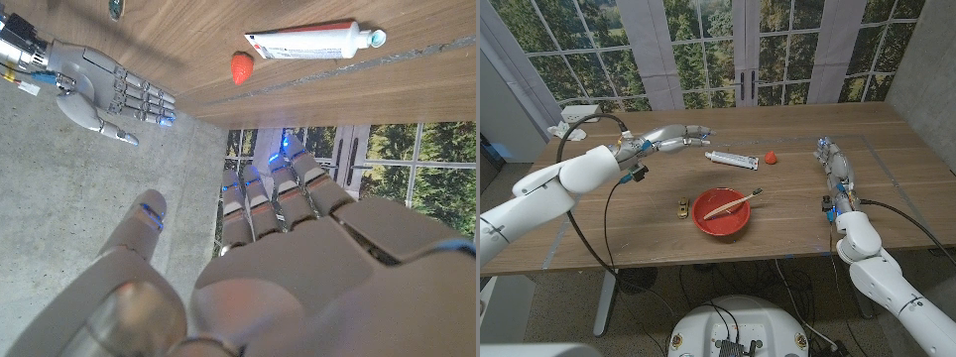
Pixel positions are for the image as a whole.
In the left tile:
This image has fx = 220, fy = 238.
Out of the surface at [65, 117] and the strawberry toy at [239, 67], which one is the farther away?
the surface at [65, 117]
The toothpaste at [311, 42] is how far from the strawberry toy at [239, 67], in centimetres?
15.0 cm
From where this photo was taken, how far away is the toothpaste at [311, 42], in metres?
0.289 m
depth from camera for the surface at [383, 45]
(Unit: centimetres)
28.8 cm
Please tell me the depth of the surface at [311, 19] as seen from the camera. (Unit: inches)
11.2 in
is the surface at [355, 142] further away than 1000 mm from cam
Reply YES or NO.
NO
